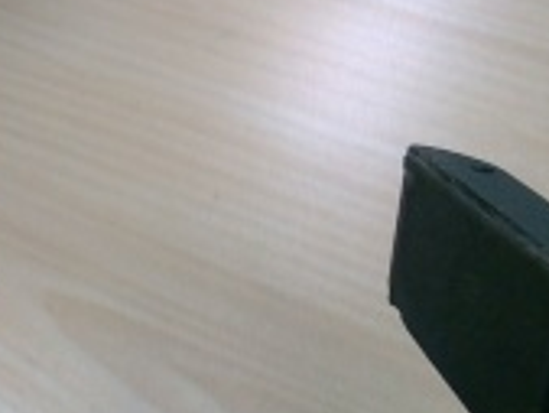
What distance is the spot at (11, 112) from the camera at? 10.5in
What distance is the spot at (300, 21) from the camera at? 13.5in
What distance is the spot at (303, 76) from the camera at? 12.3in
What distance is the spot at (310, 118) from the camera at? 11.6in
